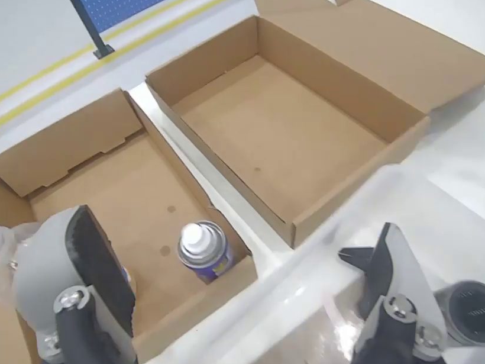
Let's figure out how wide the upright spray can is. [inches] approx. 1.7 inches
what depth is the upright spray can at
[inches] approx. 9.0 inches
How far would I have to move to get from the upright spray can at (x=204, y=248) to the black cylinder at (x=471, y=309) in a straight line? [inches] approx. 8.6 inches
